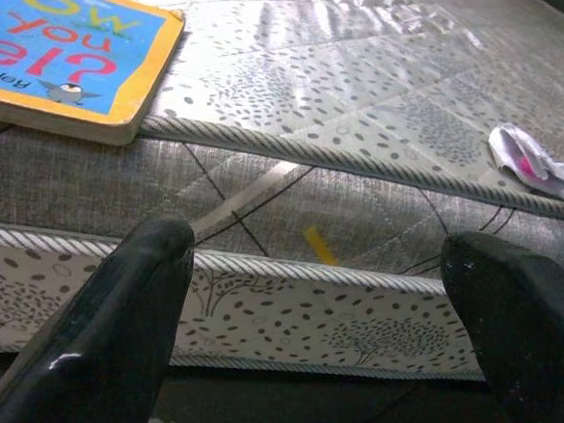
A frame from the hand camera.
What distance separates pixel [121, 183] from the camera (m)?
0.207 m
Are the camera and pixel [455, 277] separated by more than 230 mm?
no
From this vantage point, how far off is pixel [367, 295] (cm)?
27.1 cm
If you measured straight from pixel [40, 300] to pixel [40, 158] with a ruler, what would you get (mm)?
105 mm
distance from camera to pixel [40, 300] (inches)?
9.8 in
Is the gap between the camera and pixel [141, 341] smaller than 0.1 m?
yes
